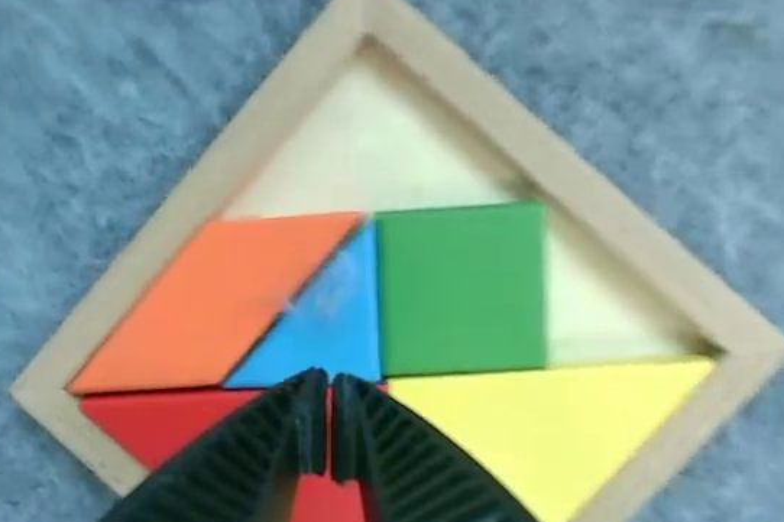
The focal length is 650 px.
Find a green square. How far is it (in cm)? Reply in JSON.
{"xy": [460, 269], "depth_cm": 13.7}
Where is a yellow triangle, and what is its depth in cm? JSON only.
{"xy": [553, 433], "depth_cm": 13.8}
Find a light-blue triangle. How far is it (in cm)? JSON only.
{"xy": [329, 330], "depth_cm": 13.9}
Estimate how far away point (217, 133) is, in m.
0.149
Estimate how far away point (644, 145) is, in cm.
14.3
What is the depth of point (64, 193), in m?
0.151
